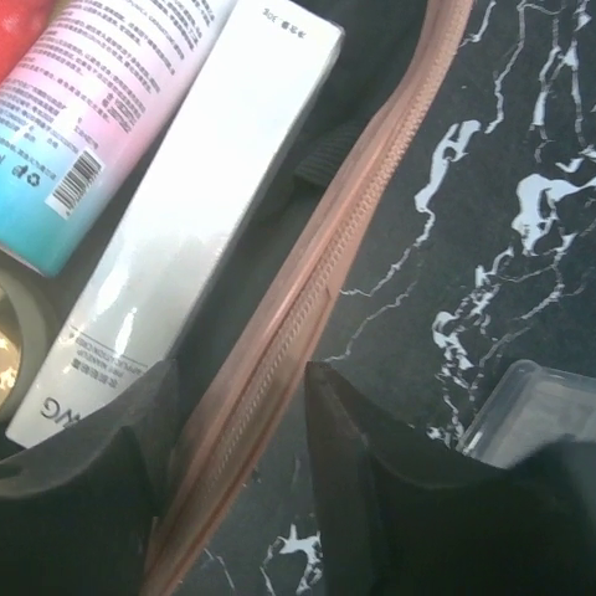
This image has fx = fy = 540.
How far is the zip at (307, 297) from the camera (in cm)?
15.2
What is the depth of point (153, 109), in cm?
16.5
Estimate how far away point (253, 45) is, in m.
0.166
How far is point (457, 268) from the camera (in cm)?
25.9
